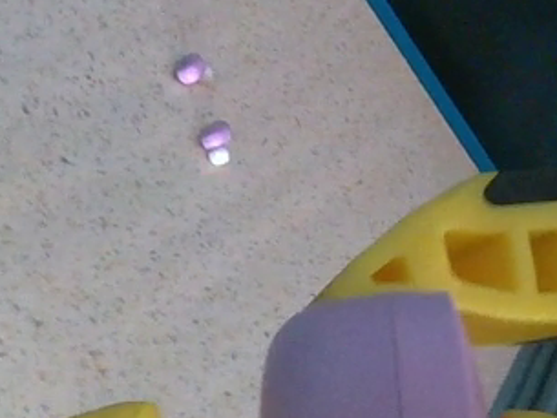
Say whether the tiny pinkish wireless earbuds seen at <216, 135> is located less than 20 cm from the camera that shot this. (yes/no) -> no
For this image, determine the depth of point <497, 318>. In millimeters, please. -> Depth: 112 mm.
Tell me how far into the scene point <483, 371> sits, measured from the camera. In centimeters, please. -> 52.3 cm, roughly.
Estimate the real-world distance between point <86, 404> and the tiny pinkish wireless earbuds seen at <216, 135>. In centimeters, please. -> Straight line: 17.1 cm.
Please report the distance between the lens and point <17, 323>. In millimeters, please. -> The depth is 312 mm.
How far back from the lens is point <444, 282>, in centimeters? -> Roughly 11.3 cm from the viewpoint.
